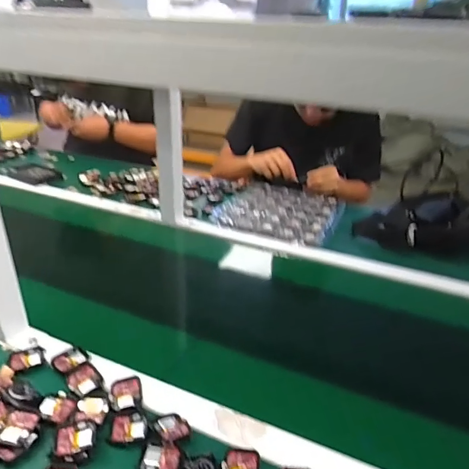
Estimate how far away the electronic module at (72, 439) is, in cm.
43.6
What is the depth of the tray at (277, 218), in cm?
103.7
